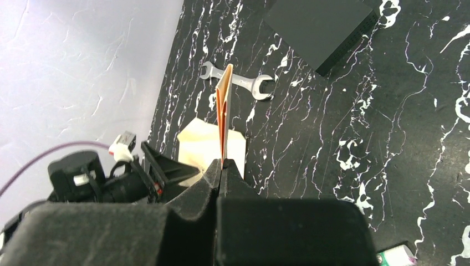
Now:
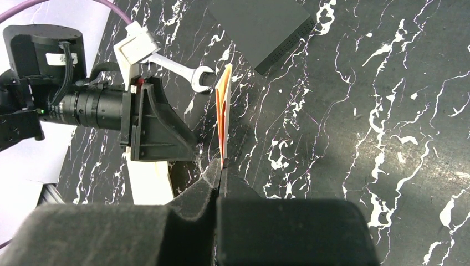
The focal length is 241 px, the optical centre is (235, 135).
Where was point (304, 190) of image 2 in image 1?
[380, 191]
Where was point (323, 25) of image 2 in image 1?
[388, 17]
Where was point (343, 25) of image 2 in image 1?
[412, 14]
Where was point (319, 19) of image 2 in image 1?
[382, 12]
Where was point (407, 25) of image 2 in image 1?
out of view
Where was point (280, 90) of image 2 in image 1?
[344, 89]
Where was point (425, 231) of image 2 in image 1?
out of view
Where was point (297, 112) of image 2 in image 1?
[366, 109]
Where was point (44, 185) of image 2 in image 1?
hidden
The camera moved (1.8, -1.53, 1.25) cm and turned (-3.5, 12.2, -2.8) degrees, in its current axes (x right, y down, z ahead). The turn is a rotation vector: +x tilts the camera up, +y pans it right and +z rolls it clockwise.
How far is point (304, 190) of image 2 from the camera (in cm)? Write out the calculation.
Match in image 1: (380, 191)
Lens distortion: small
With the camera's turn undone = (380, 191) rotated by (3.5, -12.2, 2.8) degrees = (314, 176)
Disparity in y = 176 - 190 = -14 px
Pixels from centre = 176 - 135 = 41 px
Depth = (focal length * move down - pixels from centre * move ahead) / disparity = (241 * (-1.53) - 41 * 1.25) / (-14) = (-368.73 - 51.25) / (-14) = -419.98 / (-14) = 30.0 cm
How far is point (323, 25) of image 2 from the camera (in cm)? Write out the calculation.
Match in image 1: (388, 17)
Lens distortion: small
With the camera's turn undone = (388, 17) rotated by (3.5, -12.2, 2.8) degrees = (332, 18)
Disparity in x = 332 - 323 = 9 px, too small to triangulate
Depth ≈ 32.0 cm
